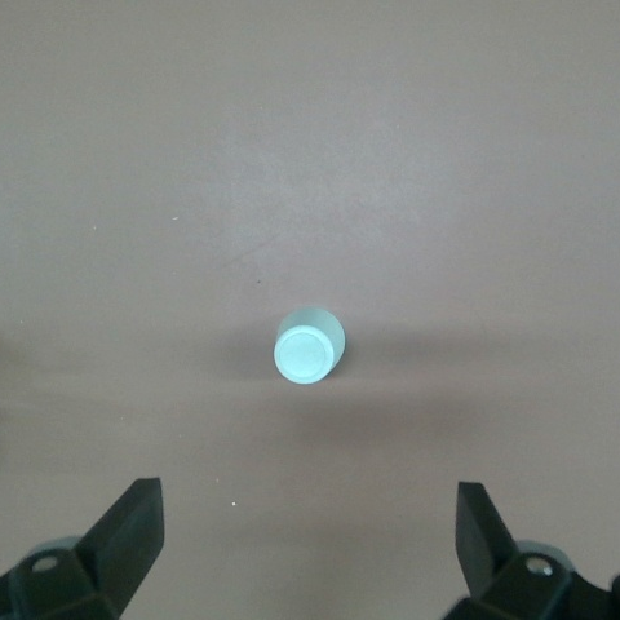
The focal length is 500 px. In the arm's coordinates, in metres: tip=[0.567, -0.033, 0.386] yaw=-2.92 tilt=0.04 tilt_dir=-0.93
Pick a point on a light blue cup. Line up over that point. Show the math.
Light blue cup: at (309, 349)
Going straight down, the gripper lands at: (339, 342)
Gap right in the image ≈ -0.028 m
Gap up in the image ≈ 0.000 m
Image right, in the arm's axes = (cos(yaw), sin(yaw)) = (cos(-2.92), sin(-2.92)) = (-0.976, -0.220)
Image up, in the arm's axes = (-sin(yaw), cos(yaw)) = (0.220, -0.976)
Move = gap right × image right + gap up × image up = -0.028 × (-0.976, -0.220) + 0.000 × (0.220, -0.976) = (0.027, 0.006) m
Goal = tip + move = (0.567, -0.033) + (0.027, 0.006) = (0.594, -0.027) m
Length of the move = √(0.027² + 0.006²) = 0.028 m
Lined up before moving (within 0.02 m)? 0.028 ≥ 0.02, so no
